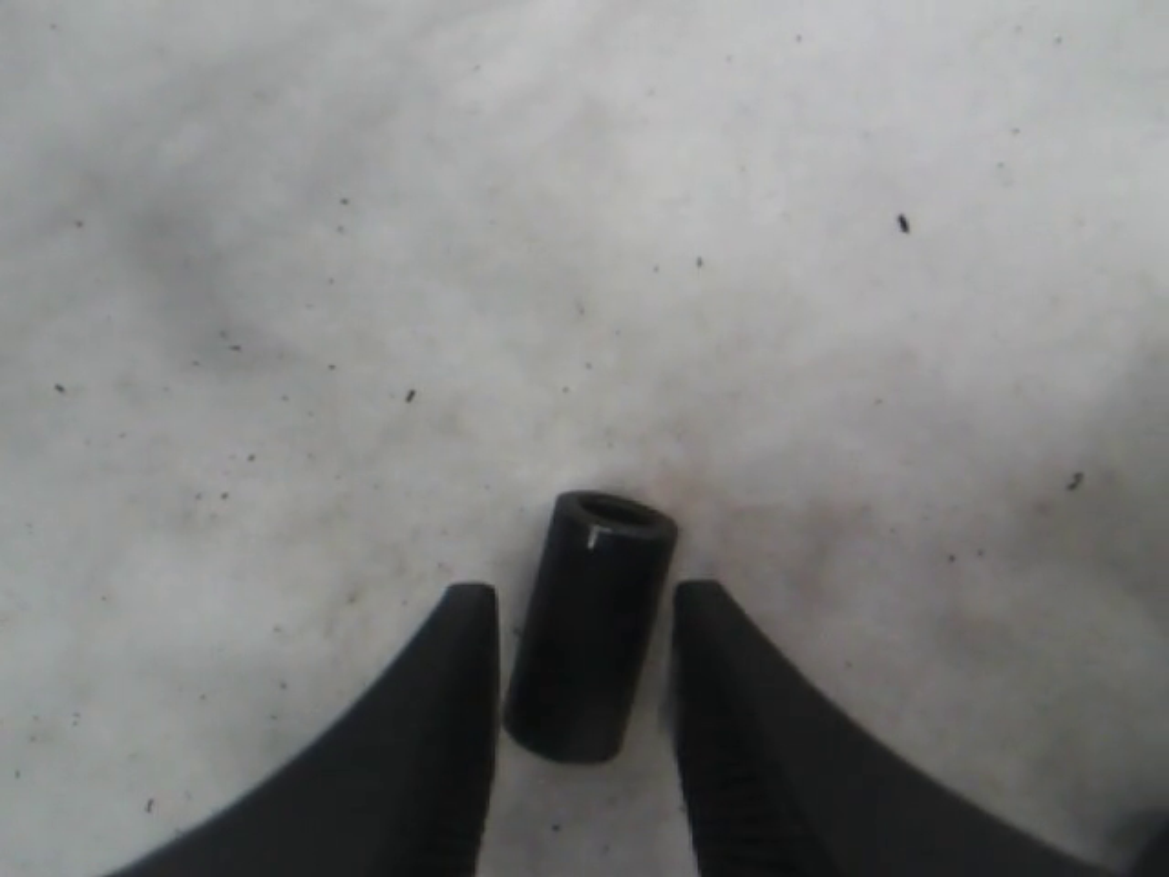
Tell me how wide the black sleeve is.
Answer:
Roughly 1.8 centimeters.
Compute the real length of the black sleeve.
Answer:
Roughly 3.7 centimeters.
